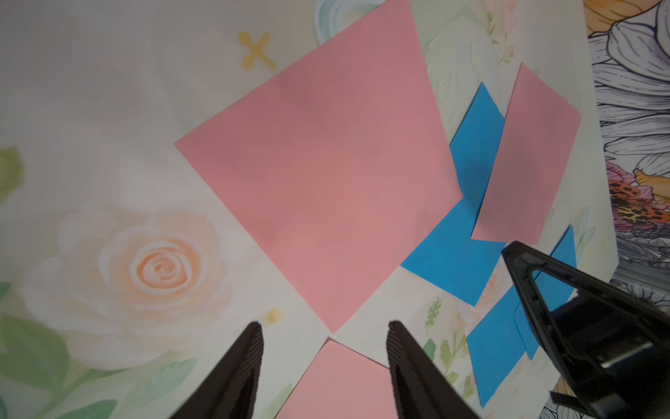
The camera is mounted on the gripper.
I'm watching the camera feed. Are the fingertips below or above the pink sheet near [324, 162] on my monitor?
The fingertips appear below the pink sheet near [324, 162] in the image.
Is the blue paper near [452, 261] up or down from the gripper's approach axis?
Move down.
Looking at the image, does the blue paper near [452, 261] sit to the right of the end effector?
Yep.
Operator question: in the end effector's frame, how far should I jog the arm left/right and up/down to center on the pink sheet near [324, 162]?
It's 3 millimetres to the left and 37 millimetres up in the gripper's frame.
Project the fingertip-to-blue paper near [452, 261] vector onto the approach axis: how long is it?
The blue paper near [452, 261] is 144 millimetres ahead.
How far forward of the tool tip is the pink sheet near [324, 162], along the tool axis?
99 millimetres.
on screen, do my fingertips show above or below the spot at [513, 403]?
The fingertips appear above the spot at [513, 403] in the shot.
